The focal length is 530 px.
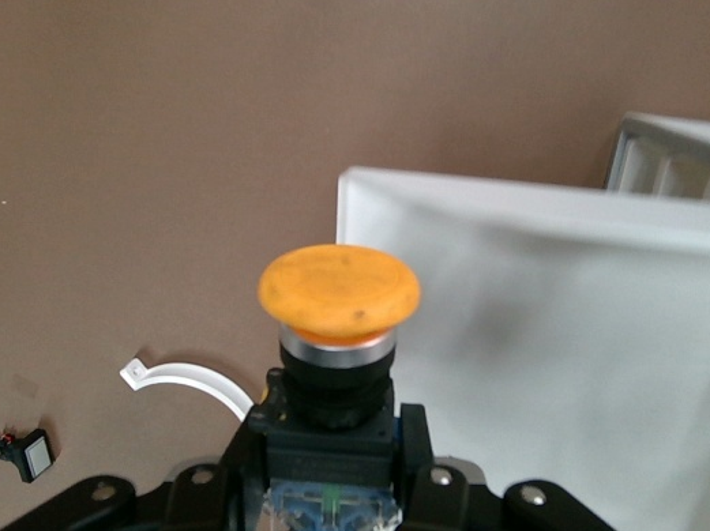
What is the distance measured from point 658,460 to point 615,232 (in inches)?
5.30

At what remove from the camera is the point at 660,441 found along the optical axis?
253 mm

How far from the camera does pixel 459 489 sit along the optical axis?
0.374 feet

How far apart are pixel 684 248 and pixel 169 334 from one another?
469 millimetres

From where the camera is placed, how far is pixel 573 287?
0.721 feet

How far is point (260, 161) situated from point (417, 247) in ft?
0.850

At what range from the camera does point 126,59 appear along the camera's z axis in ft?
1.424

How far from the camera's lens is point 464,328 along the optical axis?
0.814ft

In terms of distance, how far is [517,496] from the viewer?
0.356 feet

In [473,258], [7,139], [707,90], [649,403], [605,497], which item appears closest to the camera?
[473,258]

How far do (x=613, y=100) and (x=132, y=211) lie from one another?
421 millimetres

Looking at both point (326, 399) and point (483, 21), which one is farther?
point (483, 21)

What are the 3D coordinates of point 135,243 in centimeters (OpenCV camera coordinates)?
(-20.7, -2.2, 50.3)

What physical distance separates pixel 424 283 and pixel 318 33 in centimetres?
25.5

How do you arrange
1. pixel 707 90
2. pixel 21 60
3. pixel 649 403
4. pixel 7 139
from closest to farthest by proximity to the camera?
pixel 649 403 < pixel 707 90 < pixel 21 60 < pixel 7 139

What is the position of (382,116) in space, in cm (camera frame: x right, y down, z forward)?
(2.2, -12.0, 41.9)

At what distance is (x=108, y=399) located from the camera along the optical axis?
588mm

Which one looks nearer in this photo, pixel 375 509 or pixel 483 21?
pixel 375 509

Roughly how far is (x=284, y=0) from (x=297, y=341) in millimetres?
352

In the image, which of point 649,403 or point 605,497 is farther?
point 605,497

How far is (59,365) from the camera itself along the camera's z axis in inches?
22.82

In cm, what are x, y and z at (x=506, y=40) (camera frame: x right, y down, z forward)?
(11.3, -16.8, 38.1)

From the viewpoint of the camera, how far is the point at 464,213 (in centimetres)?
21.2
